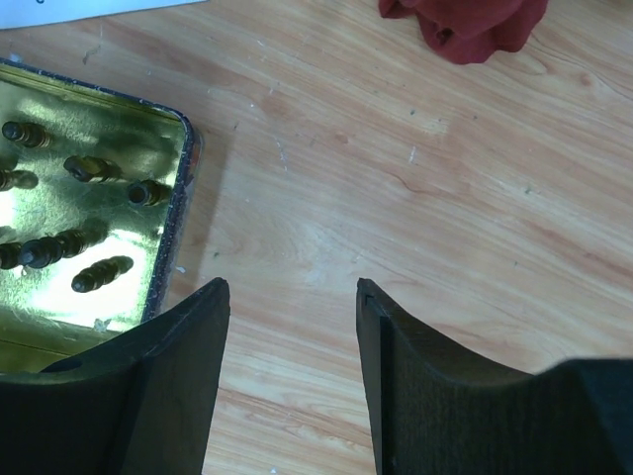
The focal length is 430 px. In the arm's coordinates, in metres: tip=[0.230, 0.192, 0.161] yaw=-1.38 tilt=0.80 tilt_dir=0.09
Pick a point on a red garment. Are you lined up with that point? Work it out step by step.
Red garment: at (471, 29)
Going straight down, the gripper lands at: (279, 249)
Offset right in the picture ≈ 0.092 m
Offset up in the picture ≈ 0.116 m
Picture right, in the arm's axes = (cos(yaw), sin(yaw)) = (cos(-1.38), sin(-1.38)) = (0.190, -0.982)
Picture up, in the arm's axes = (-sin(yaw), cos(yaw)) = (0.982, 0.190)
Move = offset right * picture right + offset up * picture up = 0.092 * (0.190, -0.982) + 0.116 * (0.982, 0.190) = (0.131, -0.068) m
Target = tip + move = (0.230, 0.192) + (0.131, -0.068) = (0.361, 0.124) m
Length of the move = sqrt(0.131^2 + (-0.068)^2) = 0.148 m
Lined up (within 0.02 m)? 0.148 >= 0.02, so no
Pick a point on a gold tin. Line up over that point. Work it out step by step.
Gold tin: at (5, 321)
Going straight down, the gripper lands at: (279, 249)
Offset right in the picture ≈ -0.182 m
Offset up in the picture ≈ -0.046 m
Picture right, in the arm's axes = (cos(yaw), sin(yaw)) = (cos(-1.38), sin(-1.38)) = (0.190, -0.982)
Picture up, in the arm's axes = (-sin(yaw), cos(yaw)) = (0.982, 0.190)
Move = offset right * picture right + offset up * picture up = -0.182 * (0.190, -0.982) + (-0.046) * (0.982, 0.190) = (-0.080, 0.170) m
Target = tip + move = (0.230, 0.192) + (-0.080, 0.170) = (0.150, 0.362) m
Length of the move = sqrt((-0.080)^2 + 0.170^2) = 0.188 m
Lined up before the move (within 0.02 m)? 0.188 >= 0.02, so no
